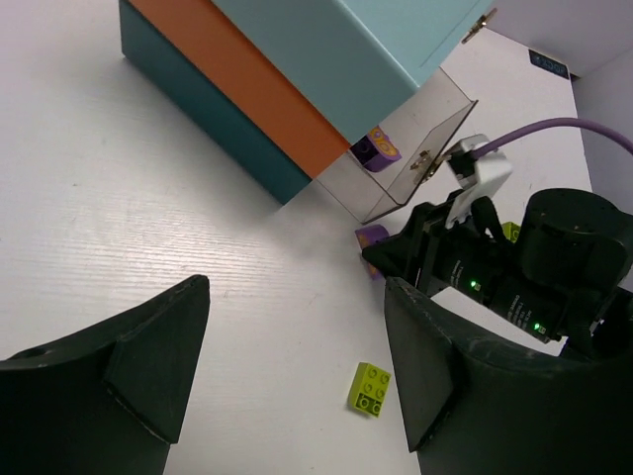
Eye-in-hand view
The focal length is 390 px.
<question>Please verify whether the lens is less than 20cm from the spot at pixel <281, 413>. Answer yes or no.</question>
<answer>No.</answer>
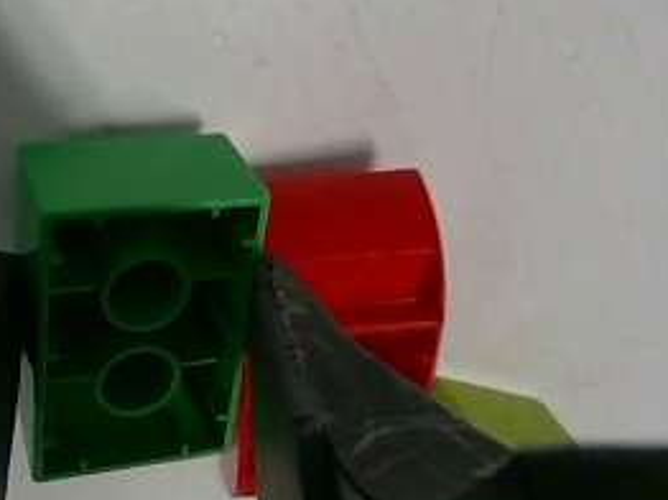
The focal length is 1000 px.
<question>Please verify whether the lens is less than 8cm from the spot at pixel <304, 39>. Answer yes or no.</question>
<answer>No.</answer>
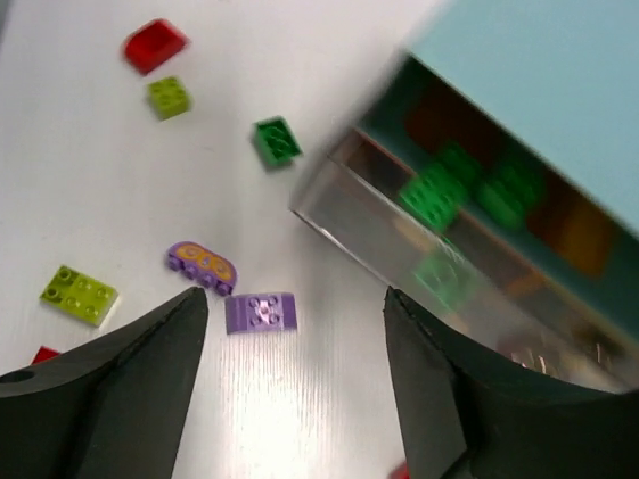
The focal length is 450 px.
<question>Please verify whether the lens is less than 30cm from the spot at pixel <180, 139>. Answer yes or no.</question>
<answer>No.</answer>
